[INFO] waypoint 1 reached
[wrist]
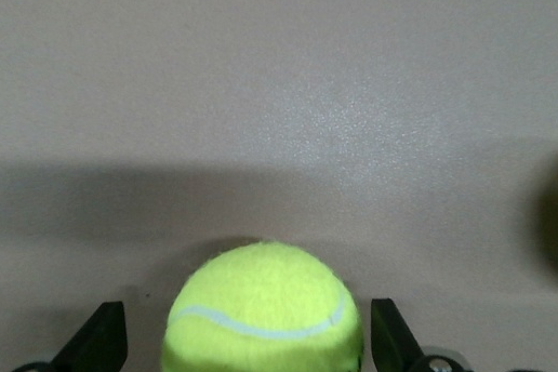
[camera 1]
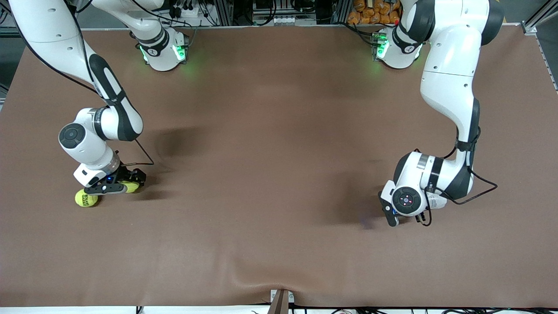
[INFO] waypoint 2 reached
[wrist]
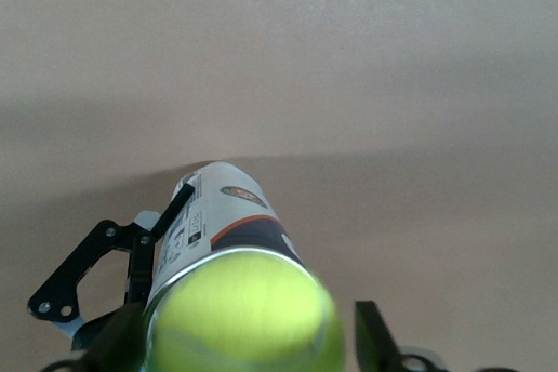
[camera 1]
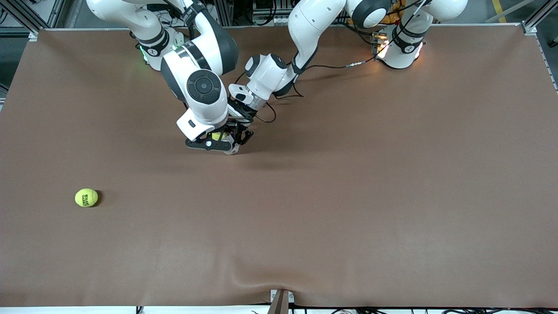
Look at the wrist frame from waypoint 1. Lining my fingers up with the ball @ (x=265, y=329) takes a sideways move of 0.7 cm to the right.
